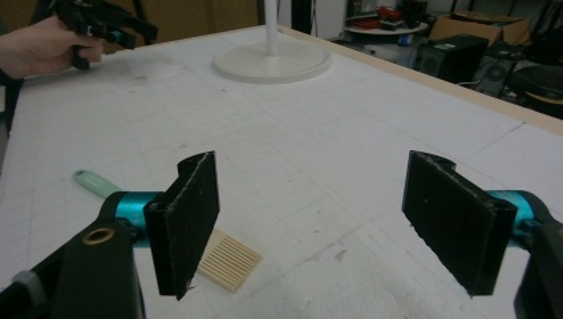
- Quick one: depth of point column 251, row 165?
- ~11.0 inches
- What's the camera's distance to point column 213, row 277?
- ~7.3 inches
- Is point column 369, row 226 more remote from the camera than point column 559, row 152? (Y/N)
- N
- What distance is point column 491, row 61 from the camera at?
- ~55.8 inches
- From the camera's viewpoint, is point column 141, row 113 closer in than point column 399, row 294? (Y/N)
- N
